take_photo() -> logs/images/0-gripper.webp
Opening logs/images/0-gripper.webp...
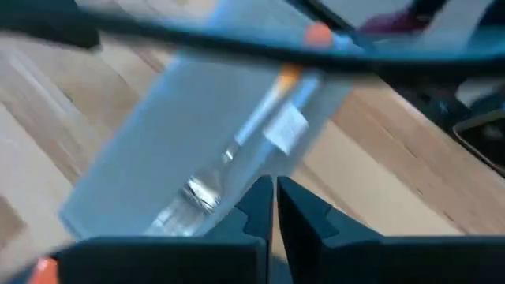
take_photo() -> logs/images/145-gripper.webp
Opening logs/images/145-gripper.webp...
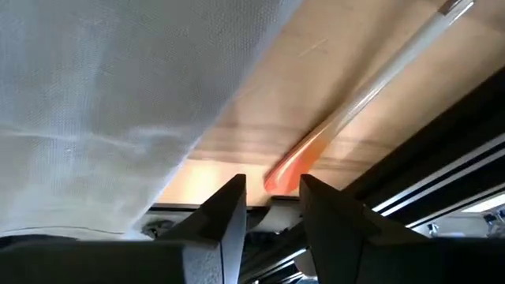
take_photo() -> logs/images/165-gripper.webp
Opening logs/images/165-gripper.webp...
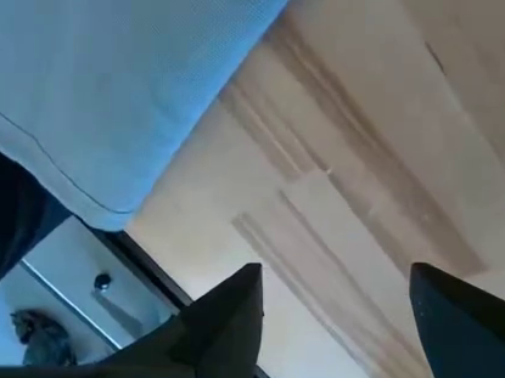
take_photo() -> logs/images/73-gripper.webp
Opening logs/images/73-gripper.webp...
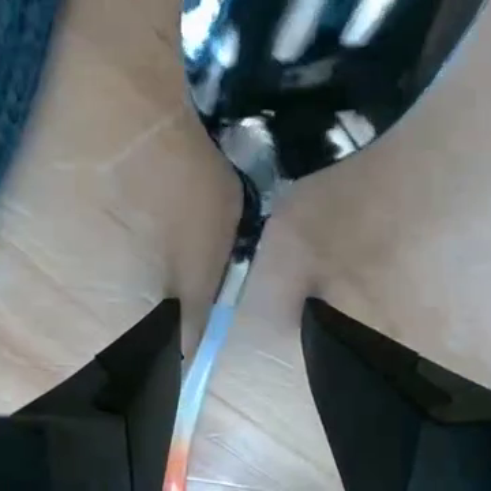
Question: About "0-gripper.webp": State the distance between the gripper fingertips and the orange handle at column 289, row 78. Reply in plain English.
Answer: Straight-line range from the fingertips to the orange handle at column 289, row 78: 11.8 centimetres.

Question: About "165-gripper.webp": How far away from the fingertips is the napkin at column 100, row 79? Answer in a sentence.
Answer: The gap between the jaw tips and the napkin at column 100, row 79 is about 10.0 centimetres.

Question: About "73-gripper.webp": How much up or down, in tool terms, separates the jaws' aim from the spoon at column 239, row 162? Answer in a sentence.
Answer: The up/down move of the end effector in its own frame that lines it up with the spoon at column 239, row 162 is 4.1 centimetres up.

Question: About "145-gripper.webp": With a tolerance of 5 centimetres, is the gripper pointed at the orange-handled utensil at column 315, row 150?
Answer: Yep.

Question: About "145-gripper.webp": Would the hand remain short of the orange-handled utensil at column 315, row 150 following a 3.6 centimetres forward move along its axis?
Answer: Nope.

